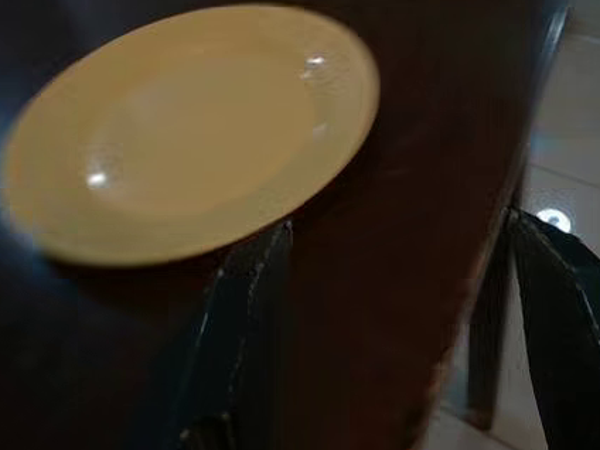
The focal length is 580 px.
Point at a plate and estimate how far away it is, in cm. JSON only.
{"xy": [186, 129], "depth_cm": 35.4}
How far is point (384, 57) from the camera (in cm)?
36.9
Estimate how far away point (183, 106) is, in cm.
36.6
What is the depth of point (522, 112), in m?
0.322
